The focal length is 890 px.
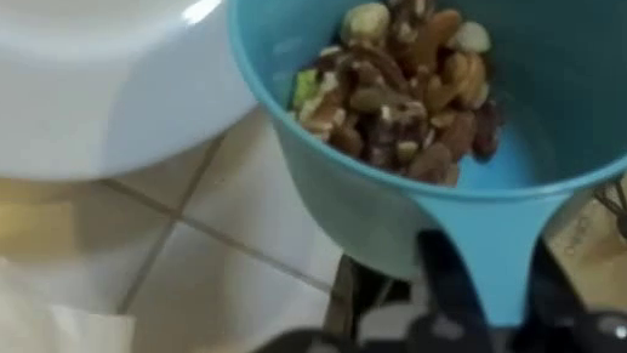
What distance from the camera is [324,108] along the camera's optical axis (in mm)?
215

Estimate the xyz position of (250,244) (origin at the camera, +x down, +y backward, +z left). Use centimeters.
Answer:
(2.7, -35.8, 2.5)

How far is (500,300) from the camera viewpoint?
0.148 m

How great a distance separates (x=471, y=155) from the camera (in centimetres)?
22.8

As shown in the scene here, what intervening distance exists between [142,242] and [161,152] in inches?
2.22

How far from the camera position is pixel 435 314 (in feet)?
0.431

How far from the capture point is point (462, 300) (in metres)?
0.137

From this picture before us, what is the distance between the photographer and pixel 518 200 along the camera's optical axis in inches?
6.22

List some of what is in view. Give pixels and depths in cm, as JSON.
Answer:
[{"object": "white plate", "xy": [30, 103], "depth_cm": 24.9}]

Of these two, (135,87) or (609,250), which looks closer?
(135,87)

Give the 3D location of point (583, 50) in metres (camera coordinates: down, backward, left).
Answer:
(-0.030, -0.212, -0.065)

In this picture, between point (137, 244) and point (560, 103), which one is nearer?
point (560, 103)

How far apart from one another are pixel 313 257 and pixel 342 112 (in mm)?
177

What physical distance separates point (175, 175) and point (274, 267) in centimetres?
7.4

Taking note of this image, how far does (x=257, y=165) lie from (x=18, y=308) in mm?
125

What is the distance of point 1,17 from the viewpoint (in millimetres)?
243

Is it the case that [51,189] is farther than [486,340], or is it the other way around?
[51,189]

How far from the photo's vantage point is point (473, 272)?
15.0cm
